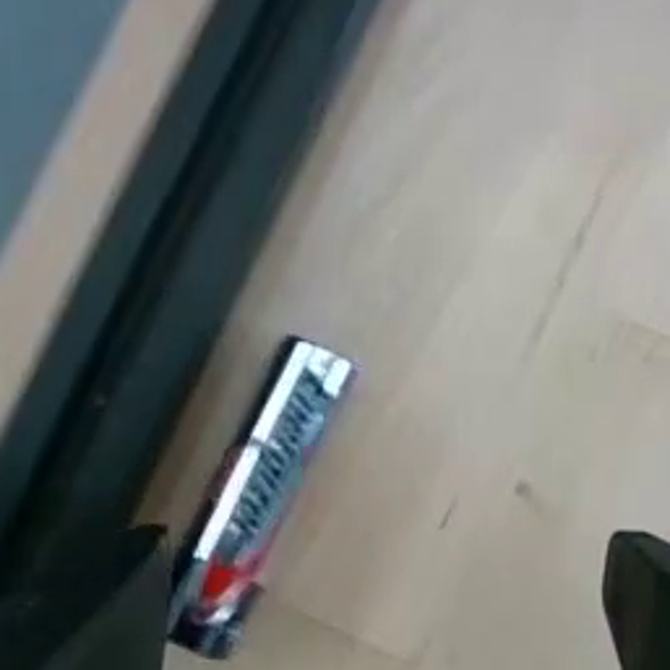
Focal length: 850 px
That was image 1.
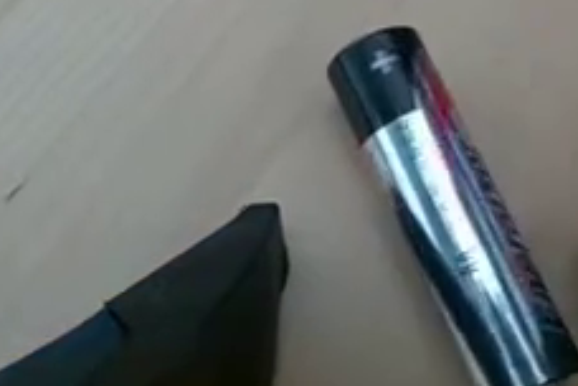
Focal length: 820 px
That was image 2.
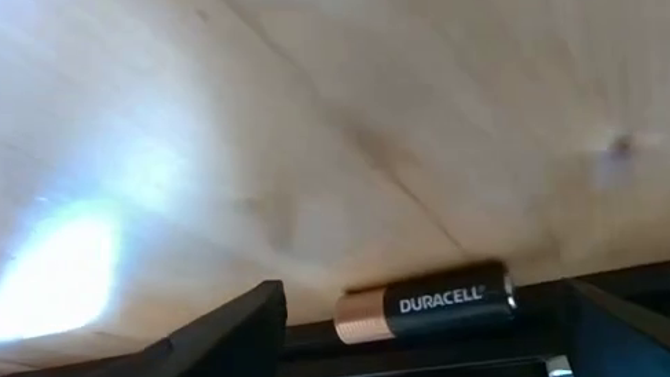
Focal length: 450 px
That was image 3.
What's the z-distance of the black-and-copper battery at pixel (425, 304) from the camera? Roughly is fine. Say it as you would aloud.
Twelve centimetres
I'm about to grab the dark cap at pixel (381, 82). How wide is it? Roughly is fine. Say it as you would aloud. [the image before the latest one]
One centimetre
